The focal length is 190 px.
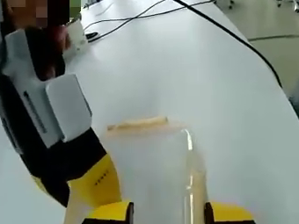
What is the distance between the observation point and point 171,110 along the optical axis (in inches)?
10.96

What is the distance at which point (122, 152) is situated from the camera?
256 mm

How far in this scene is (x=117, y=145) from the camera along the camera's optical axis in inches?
10.54

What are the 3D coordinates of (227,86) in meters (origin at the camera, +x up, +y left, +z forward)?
(0.041, -0.122, 0.274)

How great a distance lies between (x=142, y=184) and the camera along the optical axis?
214mm

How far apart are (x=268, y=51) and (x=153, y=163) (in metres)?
2.004

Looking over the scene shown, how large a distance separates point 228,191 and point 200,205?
0.034 m

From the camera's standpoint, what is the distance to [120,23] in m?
0.694

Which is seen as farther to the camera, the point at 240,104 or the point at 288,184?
the point at 240,104

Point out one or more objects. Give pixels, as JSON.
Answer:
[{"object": "clear container", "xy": [152, 190]}]

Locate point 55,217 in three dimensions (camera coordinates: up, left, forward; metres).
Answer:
(-0.150, 0.141, 0.214)

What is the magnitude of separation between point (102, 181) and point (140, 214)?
0.371 ft

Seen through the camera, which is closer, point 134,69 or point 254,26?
point 134,69

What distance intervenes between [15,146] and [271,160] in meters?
0.260

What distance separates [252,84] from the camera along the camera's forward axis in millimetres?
260

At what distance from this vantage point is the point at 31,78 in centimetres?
8.1

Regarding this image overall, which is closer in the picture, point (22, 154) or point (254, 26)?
point (22, 154)

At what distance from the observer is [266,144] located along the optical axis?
0.622 feet
